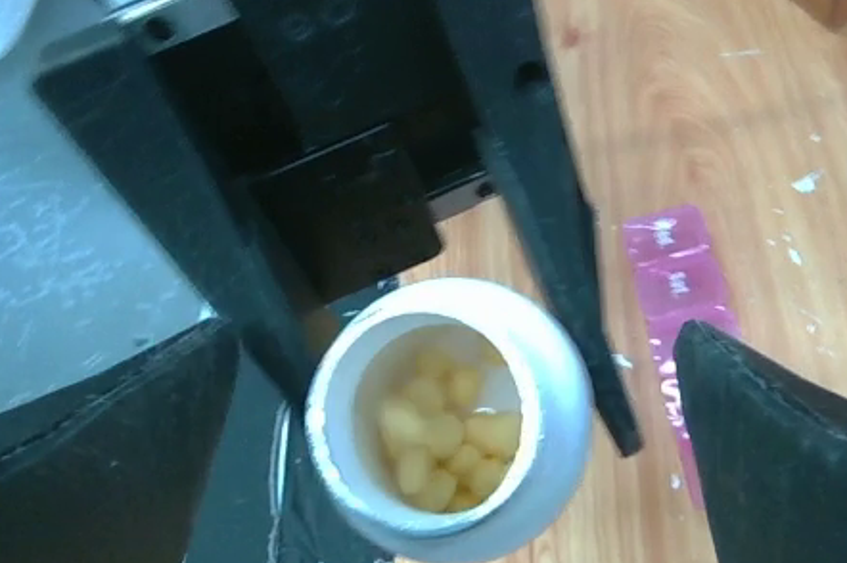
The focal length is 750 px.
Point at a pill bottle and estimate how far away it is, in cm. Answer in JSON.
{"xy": [451, 318], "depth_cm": 12.8}
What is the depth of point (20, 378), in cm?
47.4
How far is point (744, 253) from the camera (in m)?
0.376
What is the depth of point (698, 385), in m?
0.137
